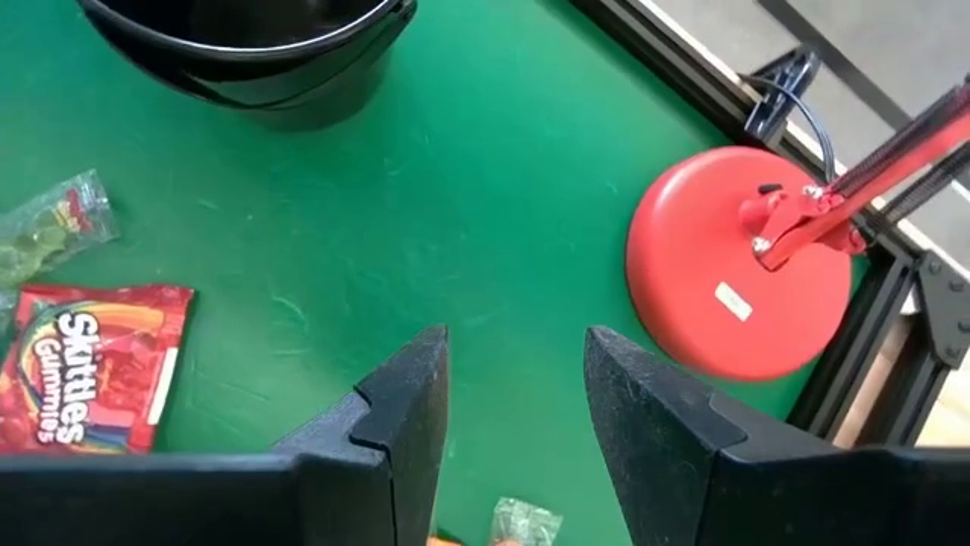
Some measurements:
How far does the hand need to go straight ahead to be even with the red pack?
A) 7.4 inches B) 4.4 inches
B
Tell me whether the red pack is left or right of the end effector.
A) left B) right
A
